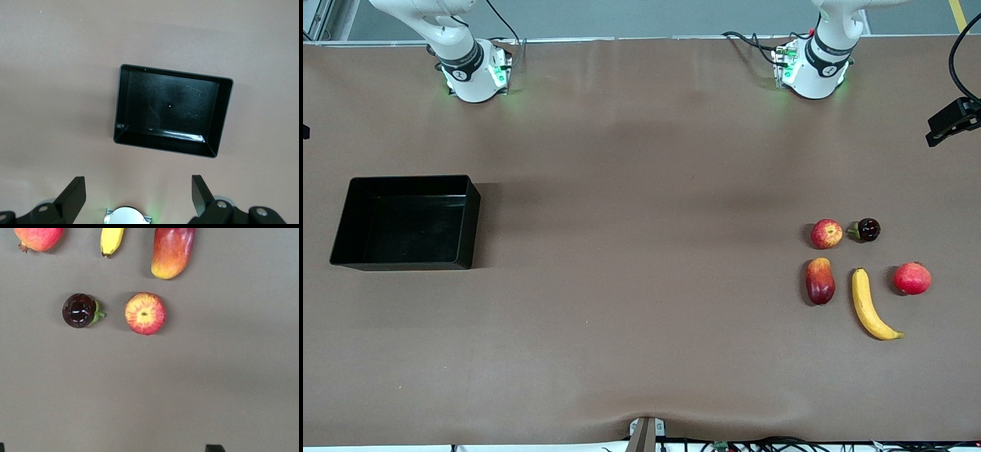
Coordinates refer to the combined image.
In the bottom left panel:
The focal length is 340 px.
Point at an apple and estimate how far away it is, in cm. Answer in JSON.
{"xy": [145, 314], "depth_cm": 57.1}
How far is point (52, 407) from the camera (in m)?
0.687
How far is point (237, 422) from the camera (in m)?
0.671
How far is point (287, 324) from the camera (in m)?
0.623
